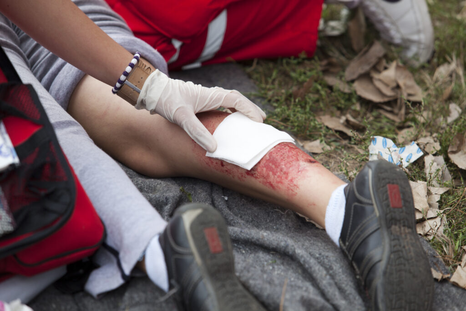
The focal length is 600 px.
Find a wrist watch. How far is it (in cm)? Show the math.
Position in the image: (134, 82)
Edges: (125, 99), (145, 62)
Size in the image = √((145 - 125)² + (99 - 62)²) = 42 px
Real size ≈ 5.8 cm
Depth = focal length · real size / size in the image = 600 · 5.8 / 42 = 82.9 cm
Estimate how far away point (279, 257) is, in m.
0.76
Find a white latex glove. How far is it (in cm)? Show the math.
Position in the image: (191, 104)
Edges: (139, 94), (263, 119)
Size in the image = √((263 - 139)² + (119 - 94)²) = 126 px
Real size ≈ 17.3 cm
Depth = focal length · real size / size in the image = 600 · 17.3 / 126 = 82.4 cm
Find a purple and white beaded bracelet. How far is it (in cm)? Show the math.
Position in the image: (125, 73)
Edges: (113, 93), (139, 52)
Size in the image = √((139 - 113)² + (93 - 52)²) = 49 px
Real size ≈ 6.5 cm
Depth = focal length · real size / size in the image = 600 · 6.5 / 49 = 79.6 cm
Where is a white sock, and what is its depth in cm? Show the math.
Position in the image: (335, 214)
Edges: (332, 240), (340, 186)
Size in the image = √((340 - 332)² + (240 - 186)²) = 55 px
Real size ≈ 6.9 cm
Depth = focal length · real size / size in the image = 600 · 6.9 / 55 = 75.3 cm
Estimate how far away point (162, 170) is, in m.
0.88
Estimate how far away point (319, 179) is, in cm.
76.2
